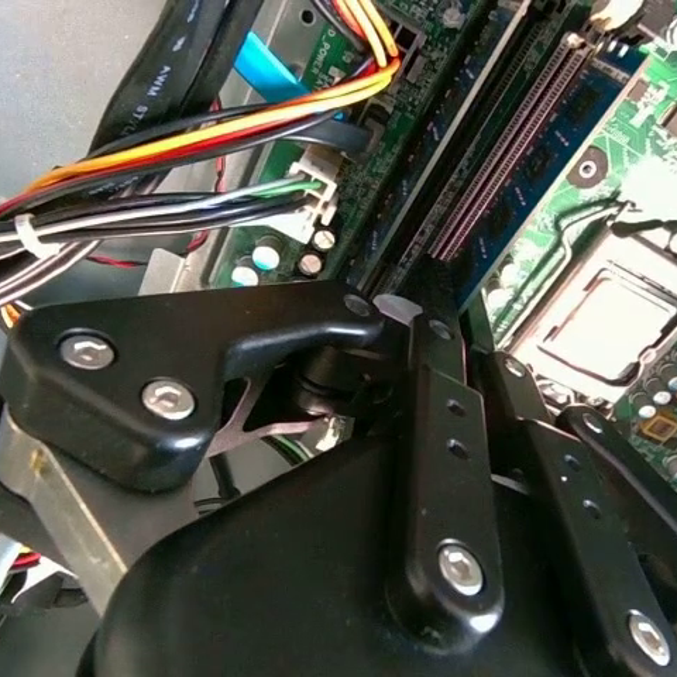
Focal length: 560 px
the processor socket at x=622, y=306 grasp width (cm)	5.5
